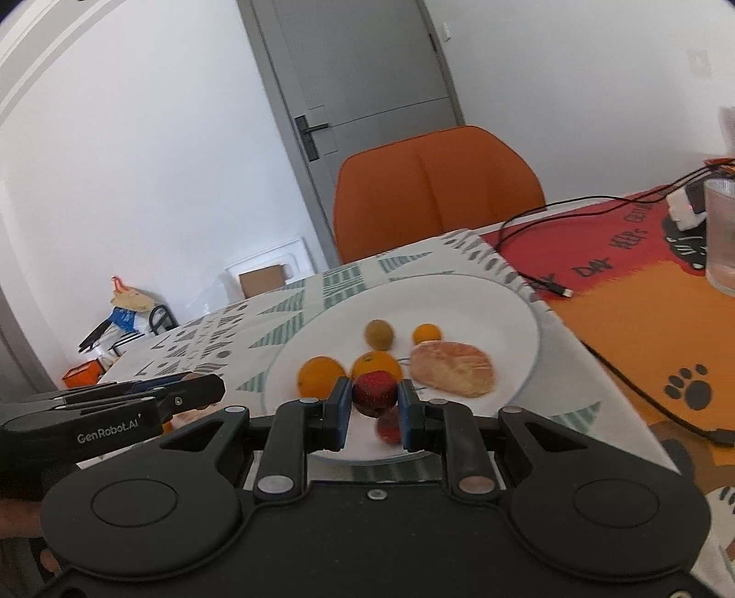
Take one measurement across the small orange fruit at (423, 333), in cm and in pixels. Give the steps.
Physical size: about 2.4 cm
Endpoints: (411, 336), (440, 330)
Apparent size = sqrt((440 - 411)^2 + (336 - 330)^2) = 30 px
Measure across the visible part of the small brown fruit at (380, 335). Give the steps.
Physical size: about 2.7 cm
Endpoints: (364, 335), (394, 335)
Apparent size = 394 - 364 = 30 px
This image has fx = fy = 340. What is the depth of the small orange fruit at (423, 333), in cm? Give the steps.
Distance from the camera = focal length * physical size / apparent size = 340 * 2.4 / 30 = 27.2 cm
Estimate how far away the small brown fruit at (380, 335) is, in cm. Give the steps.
Distance from the camera = focal length * physical size / apparent size = 340 * 2.7 / 30 = 30.6 cm
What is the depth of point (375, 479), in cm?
19.1
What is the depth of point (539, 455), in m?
0.06
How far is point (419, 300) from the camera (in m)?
0.31
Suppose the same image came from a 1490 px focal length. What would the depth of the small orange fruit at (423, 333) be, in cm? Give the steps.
Distance from the camera = focal length * physical size / apparent size = 1490 * 2.4 / 30 = 119.2 cm
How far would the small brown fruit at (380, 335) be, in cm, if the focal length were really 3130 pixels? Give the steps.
Distance from the camera = focal length * physical size / apparent size = 3130 * 2.7 / 30 = 281.7 cm
